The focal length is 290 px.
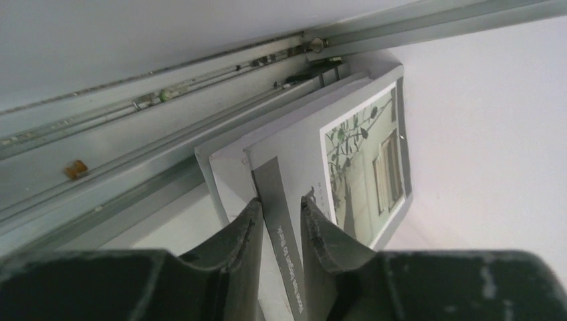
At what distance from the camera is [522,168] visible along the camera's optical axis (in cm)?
24.6

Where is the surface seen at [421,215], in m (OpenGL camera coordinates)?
(0.157, -0.062, -0.329)

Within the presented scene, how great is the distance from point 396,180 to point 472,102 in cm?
9.5

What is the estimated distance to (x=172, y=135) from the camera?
0.175 metres

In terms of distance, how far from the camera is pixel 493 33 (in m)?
0.217

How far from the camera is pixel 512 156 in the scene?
0.247 m

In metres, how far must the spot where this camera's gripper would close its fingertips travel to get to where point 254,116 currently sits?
0.065

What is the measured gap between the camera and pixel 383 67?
0.275 m

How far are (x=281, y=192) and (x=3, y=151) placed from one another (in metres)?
0.125

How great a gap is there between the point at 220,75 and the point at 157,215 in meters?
0.107

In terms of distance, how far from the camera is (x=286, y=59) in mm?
244

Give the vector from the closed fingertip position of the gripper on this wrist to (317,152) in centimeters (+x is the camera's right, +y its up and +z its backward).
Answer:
(2.1, 2.3, -1.9)

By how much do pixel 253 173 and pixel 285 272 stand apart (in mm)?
58

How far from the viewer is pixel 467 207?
0.961ft

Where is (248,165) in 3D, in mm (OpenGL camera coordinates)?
(-16, -2, -124)

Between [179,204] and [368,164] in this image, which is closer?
[179,204]

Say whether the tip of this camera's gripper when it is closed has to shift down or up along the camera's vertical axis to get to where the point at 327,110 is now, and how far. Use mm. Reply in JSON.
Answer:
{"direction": "up", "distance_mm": 48}

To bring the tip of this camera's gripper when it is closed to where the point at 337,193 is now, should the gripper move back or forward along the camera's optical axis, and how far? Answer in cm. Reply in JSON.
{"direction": "forward", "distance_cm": 4.4}

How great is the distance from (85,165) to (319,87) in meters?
0.172

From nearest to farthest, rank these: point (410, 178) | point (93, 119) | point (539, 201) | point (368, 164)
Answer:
point (93, 119), point (368, 164), point (539, 201), point (410, 178)

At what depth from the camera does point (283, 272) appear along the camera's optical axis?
14.6cm

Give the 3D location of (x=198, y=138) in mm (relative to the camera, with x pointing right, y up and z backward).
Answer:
(-50, 13, -166)

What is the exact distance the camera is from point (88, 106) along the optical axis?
0.145 meters

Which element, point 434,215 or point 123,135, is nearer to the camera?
point 123,135

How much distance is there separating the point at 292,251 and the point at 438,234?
0.819ft

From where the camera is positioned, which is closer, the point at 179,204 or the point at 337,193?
the point at 179,204

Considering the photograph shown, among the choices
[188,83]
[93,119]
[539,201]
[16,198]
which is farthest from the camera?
[539,201]
